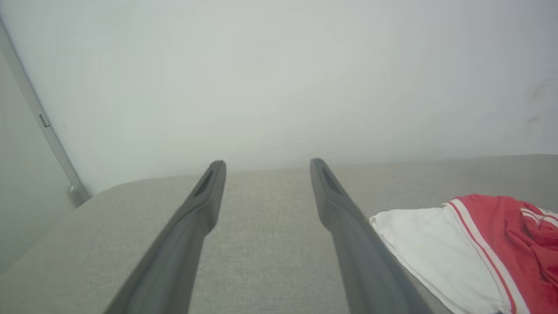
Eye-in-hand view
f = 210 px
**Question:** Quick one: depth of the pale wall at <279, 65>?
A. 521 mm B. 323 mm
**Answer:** A

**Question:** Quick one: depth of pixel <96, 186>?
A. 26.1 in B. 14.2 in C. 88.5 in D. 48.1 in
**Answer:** A

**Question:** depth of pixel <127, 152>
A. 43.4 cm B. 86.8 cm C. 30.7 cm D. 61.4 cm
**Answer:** D

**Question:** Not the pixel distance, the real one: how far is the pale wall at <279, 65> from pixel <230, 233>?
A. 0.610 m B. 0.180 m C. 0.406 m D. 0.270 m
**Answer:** C

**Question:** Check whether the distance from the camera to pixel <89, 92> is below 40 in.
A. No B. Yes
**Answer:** B

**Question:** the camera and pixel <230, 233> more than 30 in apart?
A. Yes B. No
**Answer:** B

